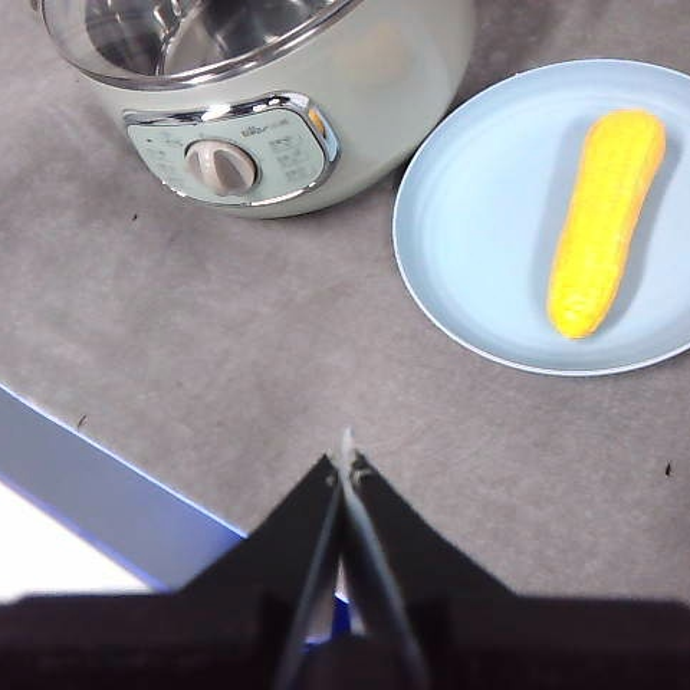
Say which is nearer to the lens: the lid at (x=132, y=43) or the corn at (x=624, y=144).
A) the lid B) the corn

B

